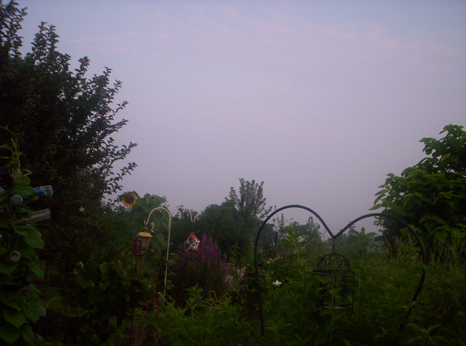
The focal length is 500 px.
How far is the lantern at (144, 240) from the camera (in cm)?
570.0
